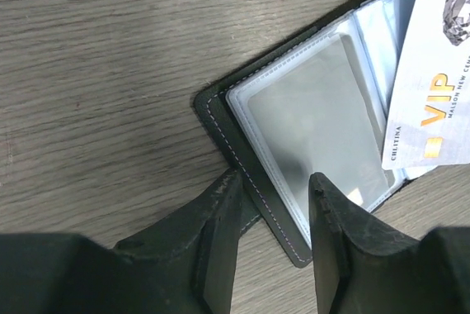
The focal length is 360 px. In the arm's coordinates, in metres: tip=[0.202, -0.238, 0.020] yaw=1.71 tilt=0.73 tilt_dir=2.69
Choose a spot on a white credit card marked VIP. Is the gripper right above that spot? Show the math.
White credit card marked VIP: at (448, 85)
Spot straight below the gripper: (271, 176)
Error right in the image ≈ 0.085 m
Error up in the image ≈ 0.035 m
Image right, in the arm's axes = (cos(yaw), sin(yaw)) = (cos(1.71), sin(1.71)) = (-0.139, 0.990)
Image up, in the arm's axes = (-sin(yaw), cos(yaw)) = (-0.990, -0.139)
Move = error right · image right + error up · image up = 0.085 · (-0.139, 0.990) + 0.035 · (-0.990, -0.139) = (-0.046, 0.079) m
New position = tip + move = (0.202, -0.238) + (-0.046, 0.079) = (0.156, -0.159) m
Distance to move = √((-0.046)² + 0.079²) = 0.091 m
Lined up (within 0.02 m)? 0.091 ≥ 0.02, so no
